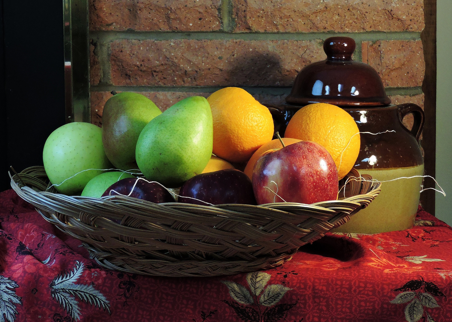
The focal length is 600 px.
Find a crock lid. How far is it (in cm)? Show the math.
Position in the image: (339, 79)
Opposite edges: (295, 78), (380, 80)
Size in pixels = √((380 − 295)² + (80 − 78)²) = 85 px
Physical size ≈ 9.7 cm
Depth = focal length × physical size / size in pixels = 600 × 9.7 / 85 = 68.5 cm
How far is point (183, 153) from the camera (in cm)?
56.1
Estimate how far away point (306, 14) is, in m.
0.81
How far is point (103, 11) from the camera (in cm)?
80.1
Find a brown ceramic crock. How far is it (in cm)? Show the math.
Position in the image: (376, 144)
Opposite edges: (323, 45), (412, 224)
Size in pixels = √((412 − 323)² + (224 − 45)²) = 200 px
Physical size ≈ 22.4 cm
Depth = focal length × physical size / size in pixels = 600 × 22.4 / 200 = 67.2 cm
